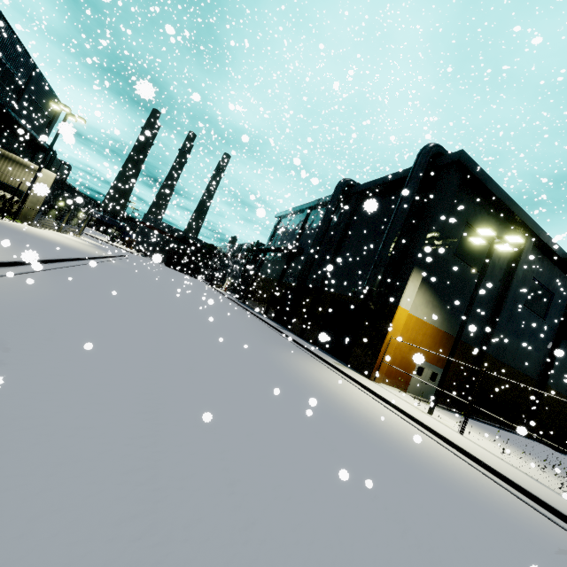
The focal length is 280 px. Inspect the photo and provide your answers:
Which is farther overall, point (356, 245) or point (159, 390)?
point (356, 245)

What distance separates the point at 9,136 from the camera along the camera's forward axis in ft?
100

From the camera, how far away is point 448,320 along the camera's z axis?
20.5 metres

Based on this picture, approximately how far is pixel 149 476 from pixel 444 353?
870 inches

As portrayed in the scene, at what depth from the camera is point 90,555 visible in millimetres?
2197

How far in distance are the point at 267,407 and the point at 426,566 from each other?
3917 mm

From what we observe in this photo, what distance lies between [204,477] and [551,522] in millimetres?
9420

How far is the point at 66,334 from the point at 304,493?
18.6 ft

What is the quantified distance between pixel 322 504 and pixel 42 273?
11932 mm

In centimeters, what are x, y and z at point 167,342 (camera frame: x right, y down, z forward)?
(-350, 178, 858)

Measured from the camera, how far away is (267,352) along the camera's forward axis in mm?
13812

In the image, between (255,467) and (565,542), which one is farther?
(565,542)

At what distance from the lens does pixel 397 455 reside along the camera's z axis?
7270 millimetres

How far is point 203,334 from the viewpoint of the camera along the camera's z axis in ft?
38.4

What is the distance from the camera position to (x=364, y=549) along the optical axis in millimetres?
3488

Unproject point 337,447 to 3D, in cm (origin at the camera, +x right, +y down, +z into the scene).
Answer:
(119, 358, 618)

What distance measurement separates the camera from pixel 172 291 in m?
21.9

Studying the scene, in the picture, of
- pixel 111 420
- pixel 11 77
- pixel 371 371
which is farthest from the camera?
pixel 11 77

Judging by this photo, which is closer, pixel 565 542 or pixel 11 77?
pixel 565 542

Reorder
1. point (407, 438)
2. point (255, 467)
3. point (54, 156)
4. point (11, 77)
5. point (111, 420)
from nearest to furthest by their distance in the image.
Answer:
1. point (111, 420)
2. point (255, 467)
3. point (407, 438)
4. point (11, 77)
5. point (54, 156)

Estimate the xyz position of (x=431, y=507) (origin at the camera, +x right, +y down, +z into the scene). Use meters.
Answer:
(2.76, 4.19, 5.30)

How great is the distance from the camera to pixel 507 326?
2341cm

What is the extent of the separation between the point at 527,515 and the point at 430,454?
2.30m
